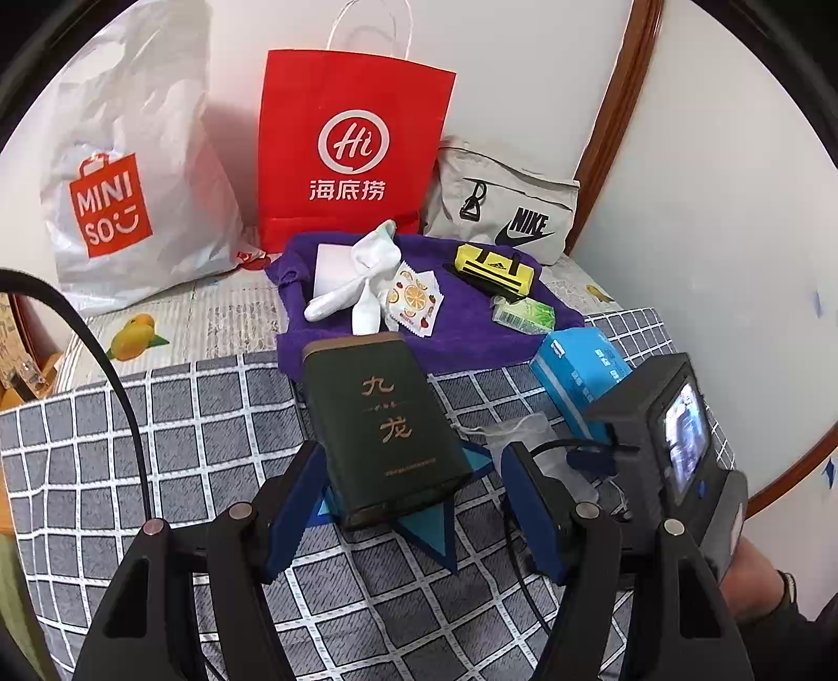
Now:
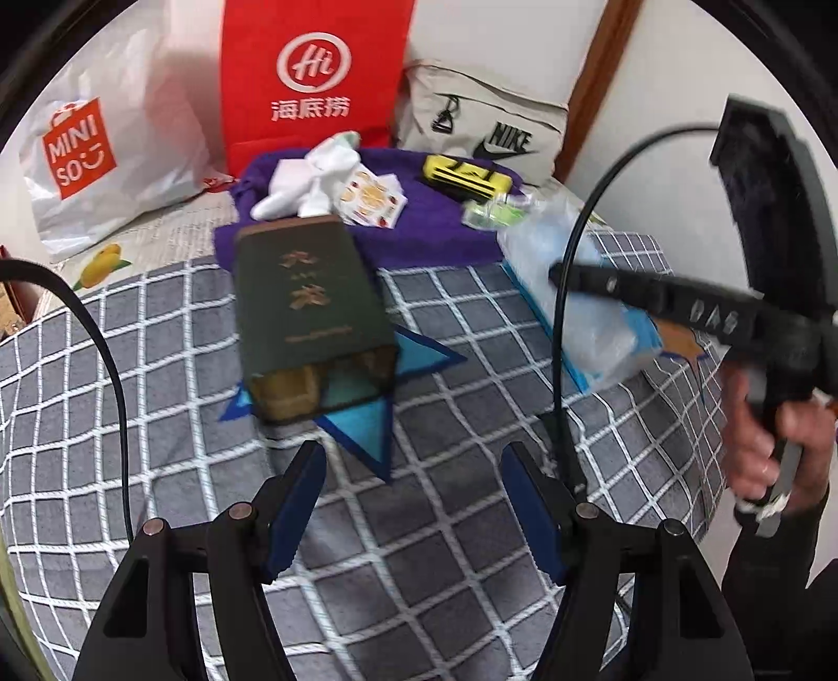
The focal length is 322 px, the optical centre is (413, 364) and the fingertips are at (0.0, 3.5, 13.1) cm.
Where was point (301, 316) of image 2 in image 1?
[390, 448]
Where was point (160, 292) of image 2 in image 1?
[213, 388]
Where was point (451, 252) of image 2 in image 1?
[489, 358]
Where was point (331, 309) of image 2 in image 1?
[413, 440]
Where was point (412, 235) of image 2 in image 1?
[459, 346]
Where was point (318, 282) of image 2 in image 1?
[399, 413]
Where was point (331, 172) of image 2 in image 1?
[378, 271]
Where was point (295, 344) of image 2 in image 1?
[389, 477]
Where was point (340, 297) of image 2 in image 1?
[418, 427]
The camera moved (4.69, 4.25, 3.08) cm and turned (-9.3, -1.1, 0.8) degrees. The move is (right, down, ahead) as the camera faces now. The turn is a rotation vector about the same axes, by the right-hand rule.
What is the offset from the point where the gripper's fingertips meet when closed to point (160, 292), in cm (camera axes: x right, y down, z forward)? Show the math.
Match in image 1: (213, 388)
Lens distortion: too large to triangulate
Depth by eye: about 19.2 cm
Right of the camera: about -20.1 cm
Down from the camera: about -5.7 cm
Offset = (right, down, depth) - fingertips = (-20.1, -5.7, 19.2) - (0.0, 3.5, 13.1) = (-20.1, -9.2, 6.1) cm
Would closing now pinch that exact spot? no
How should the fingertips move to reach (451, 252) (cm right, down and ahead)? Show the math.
Match in image 1: (489, 358)
Lens distortion: too large to triangulate
Depth by eye: about 27.6 cm
Right of the camera: about 3.4 cm
Down from the camera: about -10.0 cm
Offset = (right, down, depth) - fingertips = (3.4, -10.0, 27.6) - (0.0, 3.5, 13.1) = (3.4, -13.5, 14.5) cm
Would closing now pinch that exact spot? no
